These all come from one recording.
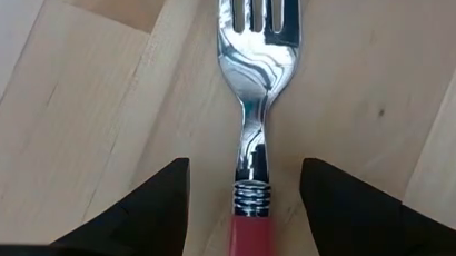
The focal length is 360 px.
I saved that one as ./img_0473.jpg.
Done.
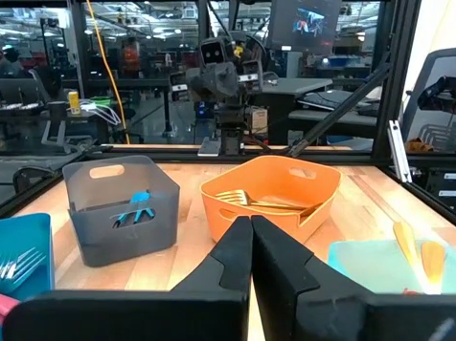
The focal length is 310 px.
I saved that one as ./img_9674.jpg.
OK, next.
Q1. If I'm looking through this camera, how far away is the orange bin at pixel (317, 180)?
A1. 50.9 centimeters.

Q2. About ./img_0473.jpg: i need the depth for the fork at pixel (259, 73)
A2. 9.8 centimeters.

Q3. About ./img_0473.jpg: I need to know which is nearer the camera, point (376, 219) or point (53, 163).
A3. Point (376, 219).

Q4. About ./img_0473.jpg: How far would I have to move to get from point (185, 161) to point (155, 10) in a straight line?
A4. 4.9 centimeters.

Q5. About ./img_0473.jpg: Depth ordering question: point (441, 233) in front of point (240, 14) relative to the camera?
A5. Yes.

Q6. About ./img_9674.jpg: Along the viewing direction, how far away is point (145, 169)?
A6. 55.6 centimeters.

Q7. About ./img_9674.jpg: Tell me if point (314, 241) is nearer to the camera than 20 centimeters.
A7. No.

